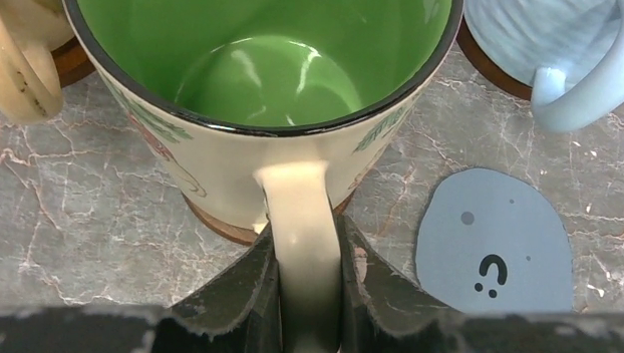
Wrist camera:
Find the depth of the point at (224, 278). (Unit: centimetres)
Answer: around 9 centimetres
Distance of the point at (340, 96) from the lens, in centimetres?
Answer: around 20 centimetres
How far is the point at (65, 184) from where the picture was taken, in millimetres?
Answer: around 202 millimetres
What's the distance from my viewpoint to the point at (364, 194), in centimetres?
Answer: around 22 centimetres
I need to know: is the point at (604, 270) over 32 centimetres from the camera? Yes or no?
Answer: no
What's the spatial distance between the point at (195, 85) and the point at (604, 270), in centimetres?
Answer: around 22 centimetres
